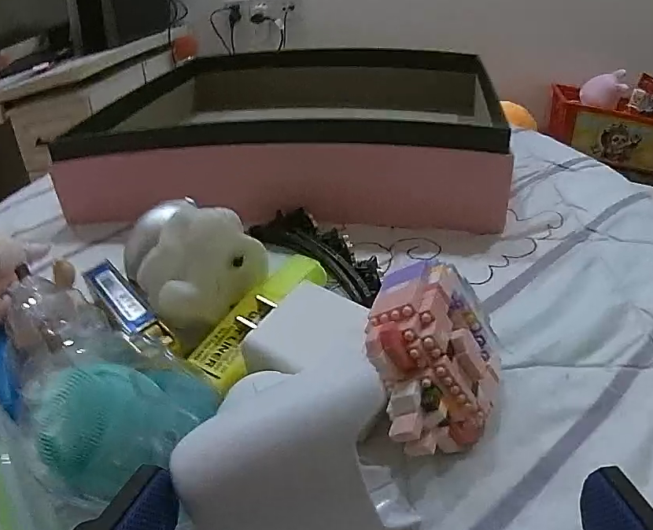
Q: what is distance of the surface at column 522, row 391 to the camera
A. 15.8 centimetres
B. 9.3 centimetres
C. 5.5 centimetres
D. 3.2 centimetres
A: A.
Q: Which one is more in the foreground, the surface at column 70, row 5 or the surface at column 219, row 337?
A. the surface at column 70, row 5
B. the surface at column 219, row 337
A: B.
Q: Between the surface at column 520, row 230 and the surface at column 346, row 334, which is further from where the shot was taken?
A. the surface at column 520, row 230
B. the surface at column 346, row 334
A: A.
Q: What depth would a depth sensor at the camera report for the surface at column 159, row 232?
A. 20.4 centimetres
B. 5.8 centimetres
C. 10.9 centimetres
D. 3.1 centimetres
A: A.
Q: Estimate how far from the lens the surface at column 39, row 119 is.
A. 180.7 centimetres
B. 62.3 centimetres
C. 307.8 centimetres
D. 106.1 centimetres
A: D.
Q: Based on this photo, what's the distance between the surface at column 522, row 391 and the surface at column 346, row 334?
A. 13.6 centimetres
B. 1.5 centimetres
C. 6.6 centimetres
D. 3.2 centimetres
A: C.
